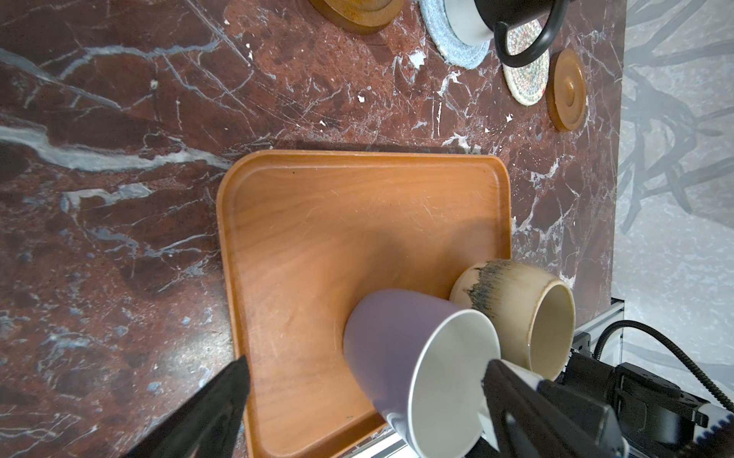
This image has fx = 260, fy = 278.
farthest of point x=592, y=217 and point x=401, y=107: point x=592, y=217
closer one (point x=105, y=112, point x=364, y=292): point x=105, y=112
depth to point x=332, y=440 (centimeters): 21.1
